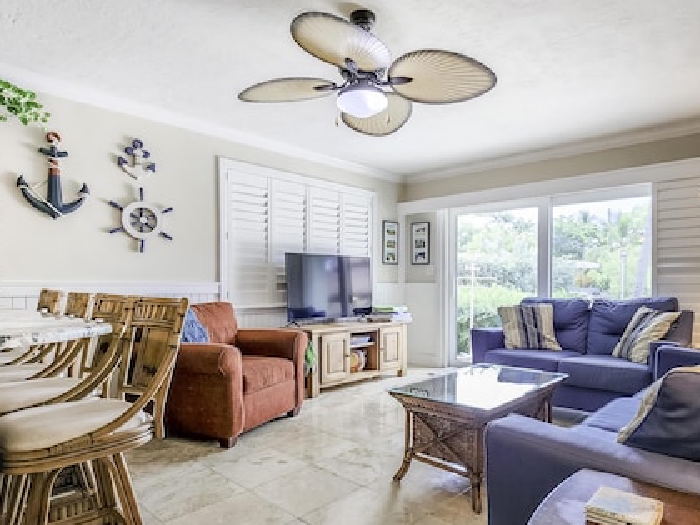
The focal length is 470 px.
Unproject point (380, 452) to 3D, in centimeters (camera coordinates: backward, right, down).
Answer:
(-278, 19, 118)

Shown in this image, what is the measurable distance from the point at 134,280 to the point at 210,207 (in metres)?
0.92

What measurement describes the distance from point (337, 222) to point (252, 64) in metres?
2.39

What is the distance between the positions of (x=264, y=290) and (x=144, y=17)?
250cm

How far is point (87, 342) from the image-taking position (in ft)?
8.19

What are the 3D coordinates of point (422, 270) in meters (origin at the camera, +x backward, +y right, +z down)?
(-6.01, 0.95, 0.14)

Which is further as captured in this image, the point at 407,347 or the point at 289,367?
the point at 407,347

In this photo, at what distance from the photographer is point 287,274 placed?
15.0 feet

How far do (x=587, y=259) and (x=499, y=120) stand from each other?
171 cm

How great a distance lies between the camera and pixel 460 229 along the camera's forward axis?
5808mm

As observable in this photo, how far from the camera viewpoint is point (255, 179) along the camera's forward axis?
15.3 ft

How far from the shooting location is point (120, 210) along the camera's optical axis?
383cm

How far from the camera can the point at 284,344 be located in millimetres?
3746

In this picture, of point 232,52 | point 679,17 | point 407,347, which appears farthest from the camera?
point 407,347

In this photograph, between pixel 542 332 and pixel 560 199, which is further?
pixel 560 199

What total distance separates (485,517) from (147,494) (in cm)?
166

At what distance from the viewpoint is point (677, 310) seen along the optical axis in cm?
357

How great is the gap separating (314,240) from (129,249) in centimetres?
186

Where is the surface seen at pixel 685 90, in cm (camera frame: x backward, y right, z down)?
(-336, 244, -123)

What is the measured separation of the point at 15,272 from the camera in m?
3.32

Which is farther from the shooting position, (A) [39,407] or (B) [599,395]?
(B) [599,395]

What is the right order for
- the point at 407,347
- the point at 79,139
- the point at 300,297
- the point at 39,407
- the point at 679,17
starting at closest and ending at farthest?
the point at 39,407 → the point at 679,17 → the point at 79,139 → the point at 300,297 → the point at 407,347

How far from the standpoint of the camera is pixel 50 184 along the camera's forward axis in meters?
3.47
